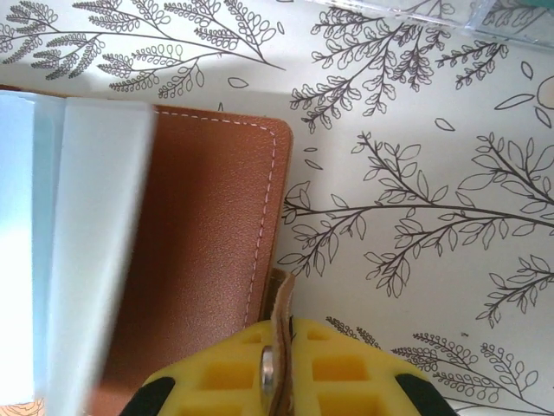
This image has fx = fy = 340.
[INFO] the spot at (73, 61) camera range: 11 cm
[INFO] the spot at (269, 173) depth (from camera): 9 cm
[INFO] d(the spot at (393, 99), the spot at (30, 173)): 10 cm
